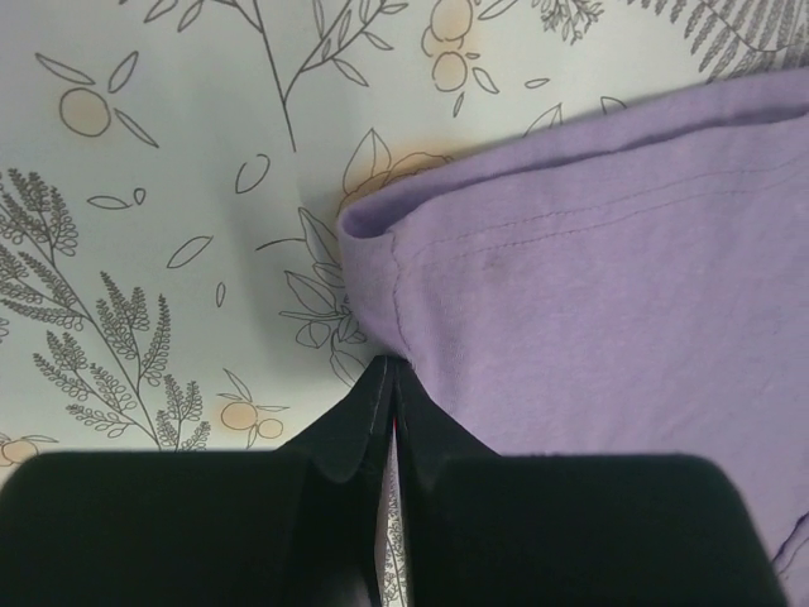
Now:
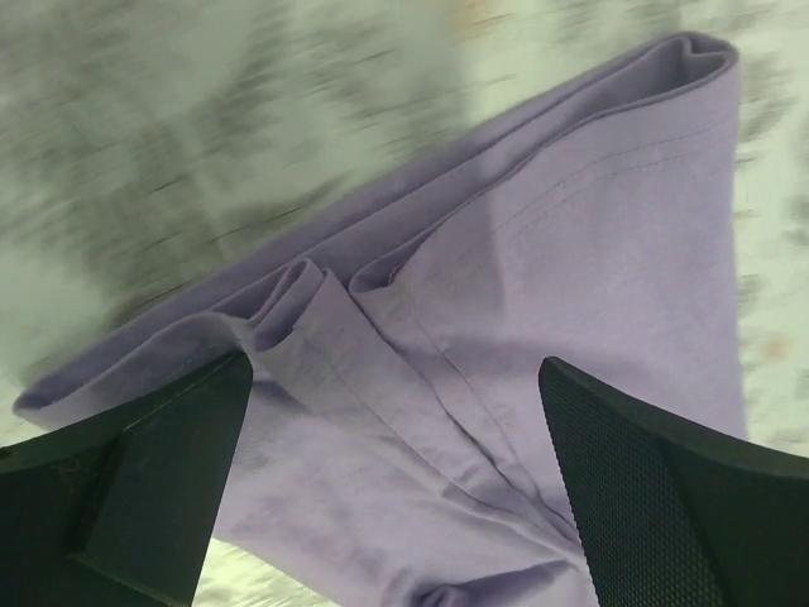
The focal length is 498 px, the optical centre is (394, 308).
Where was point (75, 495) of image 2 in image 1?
on the gripper
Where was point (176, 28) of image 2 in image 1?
out of view
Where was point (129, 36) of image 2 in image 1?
out of view
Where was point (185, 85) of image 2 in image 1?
out of view
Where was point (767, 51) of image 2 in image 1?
out of view
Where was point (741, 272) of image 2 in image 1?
out of view
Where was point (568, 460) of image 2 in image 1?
on the gripper
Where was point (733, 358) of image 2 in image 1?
out of view
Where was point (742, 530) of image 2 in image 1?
on the gripper
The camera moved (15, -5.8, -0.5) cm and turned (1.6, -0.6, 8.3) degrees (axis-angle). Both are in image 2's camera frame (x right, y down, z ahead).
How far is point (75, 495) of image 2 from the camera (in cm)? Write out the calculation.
Match in image 1: it moves with the camera, so can't triangulate
Depth by eye ≈ 7.1 cm
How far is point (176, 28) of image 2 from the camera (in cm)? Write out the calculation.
Match in image 1: out of view, so can't triangulate
Depth by eye ≈ 10.9 cm
